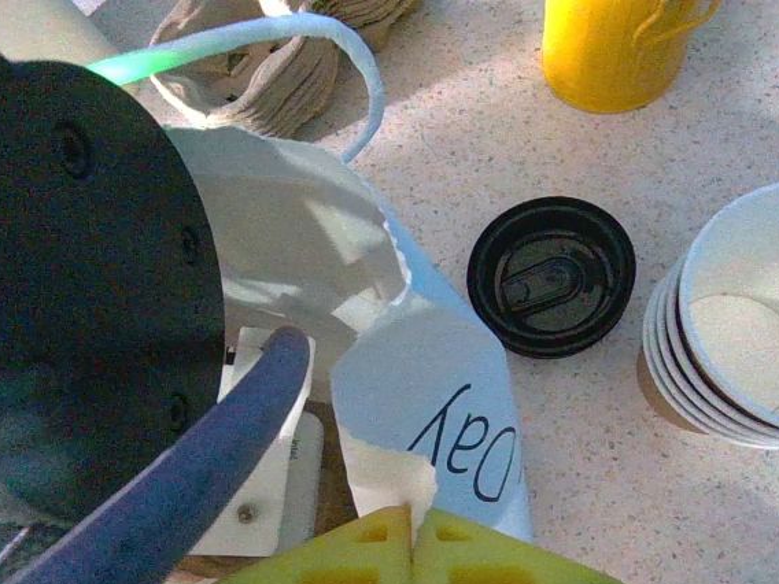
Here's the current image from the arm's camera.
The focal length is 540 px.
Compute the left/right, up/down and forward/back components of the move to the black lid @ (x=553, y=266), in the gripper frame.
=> Move the gripper 8.4 cm to the right, 3.0 cm down and 22.9 cm forward.
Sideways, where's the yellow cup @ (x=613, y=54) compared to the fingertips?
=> Best guess: 11.8 cm to the right.
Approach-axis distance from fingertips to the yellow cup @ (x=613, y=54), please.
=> 27.7 cm ahead.
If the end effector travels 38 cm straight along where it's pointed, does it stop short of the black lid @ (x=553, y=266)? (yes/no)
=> No.
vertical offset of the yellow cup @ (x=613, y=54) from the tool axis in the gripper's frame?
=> It's 8.2 cm up.
